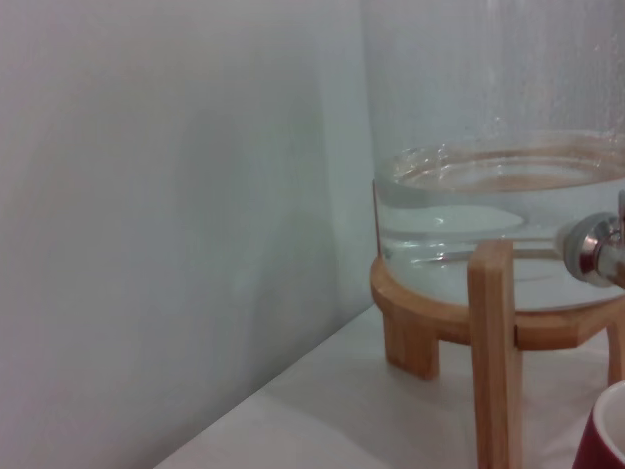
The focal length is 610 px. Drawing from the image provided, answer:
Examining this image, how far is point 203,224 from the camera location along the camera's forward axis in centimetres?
38.4

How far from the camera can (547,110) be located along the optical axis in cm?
35.0

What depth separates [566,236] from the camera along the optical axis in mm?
275

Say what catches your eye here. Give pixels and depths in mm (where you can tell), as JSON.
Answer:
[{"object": "faucet", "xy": [598, 247], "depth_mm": 259}, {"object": "cup", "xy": [608, 444]}]

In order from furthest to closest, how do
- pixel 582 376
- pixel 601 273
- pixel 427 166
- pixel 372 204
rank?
pixel 372 204 > pixel 582 376 > pixel 427 166 > pixel 601 273

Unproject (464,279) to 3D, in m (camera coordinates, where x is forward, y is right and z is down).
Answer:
(0.293, 0.073, 0.022)

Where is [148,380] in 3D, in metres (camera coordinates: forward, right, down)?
(0.368, -0.099, 0.088)

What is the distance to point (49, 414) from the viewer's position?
0.32 metres

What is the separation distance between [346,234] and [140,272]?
202 mm

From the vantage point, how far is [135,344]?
1.171 feet

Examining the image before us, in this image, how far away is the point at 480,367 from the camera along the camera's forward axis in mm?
260

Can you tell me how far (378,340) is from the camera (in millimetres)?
480

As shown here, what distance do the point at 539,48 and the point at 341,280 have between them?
0.791 ft

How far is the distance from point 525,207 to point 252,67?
8.10 inches

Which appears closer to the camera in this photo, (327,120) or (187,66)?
(187,66)

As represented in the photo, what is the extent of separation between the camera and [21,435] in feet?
1.02

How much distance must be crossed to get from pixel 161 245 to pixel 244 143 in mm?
90

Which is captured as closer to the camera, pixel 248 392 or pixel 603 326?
pixel 603 326
